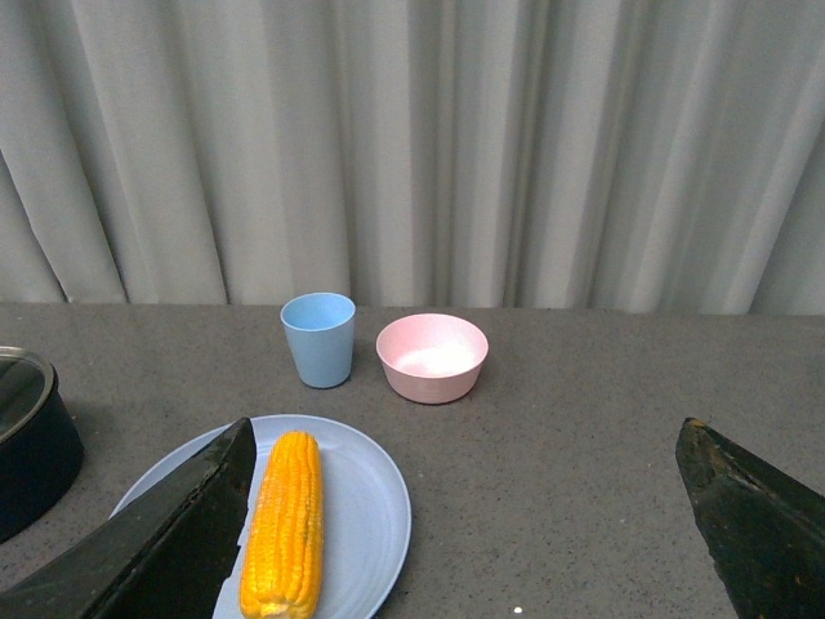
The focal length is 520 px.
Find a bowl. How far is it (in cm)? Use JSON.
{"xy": [431, 353], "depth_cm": 60.3}
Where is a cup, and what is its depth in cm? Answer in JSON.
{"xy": [313, 312], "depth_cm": 57.3}
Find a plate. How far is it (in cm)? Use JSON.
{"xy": [368, 512], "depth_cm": 40.6}
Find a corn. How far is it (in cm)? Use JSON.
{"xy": [281, 564], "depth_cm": 32.3}
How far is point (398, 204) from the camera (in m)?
0.651
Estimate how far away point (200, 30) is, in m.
0.555
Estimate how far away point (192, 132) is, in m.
0.612
